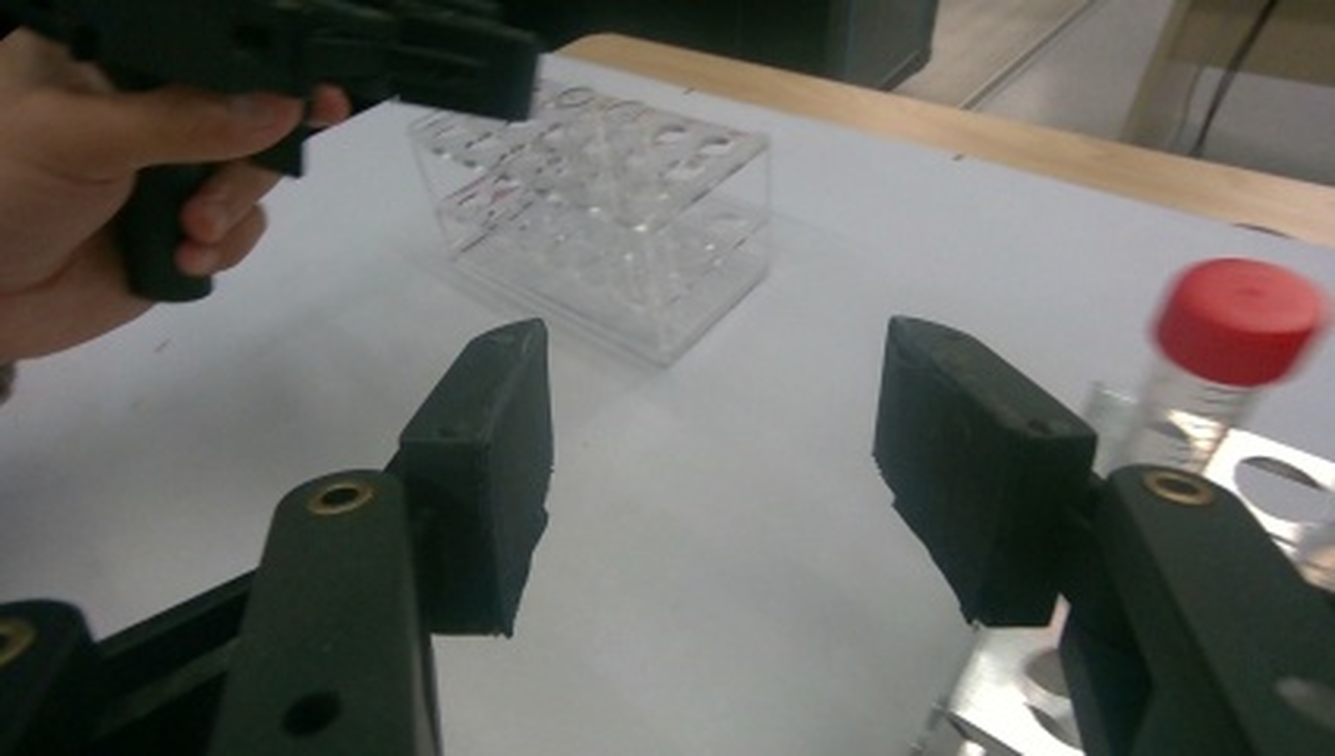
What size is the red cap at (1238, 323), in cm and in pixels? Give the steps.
True size ≈ 2.1 cm
Edges: (1212, 378), (1268, 265)
Size in pixels = sqrt((1268 - 1212)^2 + (378 - 265)^2) = 126 px
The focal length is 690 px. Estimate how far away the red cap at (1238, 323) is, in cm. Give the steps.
Depth = focal length * true size / size in pixels = 690 * 2.1 / 126 = 11.5 cm
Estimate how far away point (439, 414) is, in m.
0.077
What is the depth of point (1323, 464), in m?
0.155
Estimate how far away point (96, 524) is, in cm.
26.4
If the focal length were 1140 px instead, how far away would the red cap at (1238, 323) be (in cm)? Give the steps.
Depth = focal length * true size / size in pixels = 1140 * 2.1 / 126 = 19.0 cm
